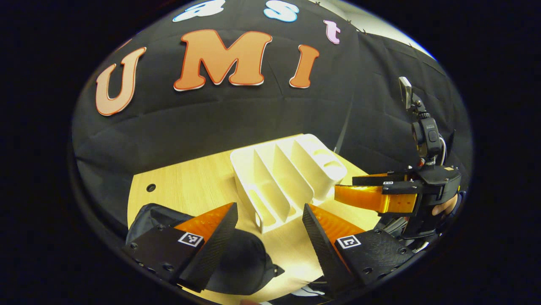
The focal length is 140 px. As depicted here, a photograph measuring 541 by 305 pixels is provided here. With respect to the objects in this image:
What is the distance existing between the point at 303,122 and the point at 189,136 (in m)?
0.602

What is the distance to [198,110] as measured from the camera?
0.438 metres

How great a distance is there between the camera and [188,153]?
553 mm

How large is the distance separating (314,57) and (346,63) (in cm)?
23.2

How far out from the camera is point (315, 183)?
1.396ft

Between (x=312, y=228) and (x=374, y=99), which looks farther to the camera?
(x=374, y=99)

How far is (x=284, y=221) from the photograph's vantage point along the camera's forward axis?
0.362 metres

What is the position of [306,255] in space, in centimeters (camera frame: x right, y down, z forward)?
(10.3, 32.2, 27.1)

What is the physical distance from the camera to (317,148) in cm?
46.9

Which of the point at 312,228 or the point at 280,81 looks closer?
the point at 312,228

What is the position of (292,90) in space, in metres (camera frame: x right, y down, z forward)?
(0.109, -0.350, 0.573)

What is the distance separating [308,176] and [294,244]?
257mm

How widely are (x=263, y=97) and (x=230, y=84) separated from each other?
6.24 inches

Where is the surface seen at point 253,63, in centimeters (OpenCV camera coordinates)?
(-6.0, -38.6, 39.4)

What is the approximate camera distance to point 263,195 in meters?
0.452

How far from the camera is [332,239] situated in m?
0.067

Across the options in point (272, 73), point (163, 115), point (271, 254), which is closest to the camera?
point (271, 254)

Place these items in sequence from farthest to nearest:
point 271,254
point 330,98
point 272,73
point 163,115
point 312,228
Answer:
point 330,98
point 272,73
point 163,115
point 271,254
point 312,228

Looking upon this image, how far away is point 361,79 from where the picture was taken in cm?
52.9

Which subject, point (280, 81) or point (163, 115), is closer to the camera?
point (163, 115)

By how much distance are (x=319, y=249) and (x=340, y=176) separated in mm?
381

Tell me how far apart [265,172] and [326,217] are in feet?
0.921

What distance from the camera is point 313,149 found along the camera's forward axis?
0.461m
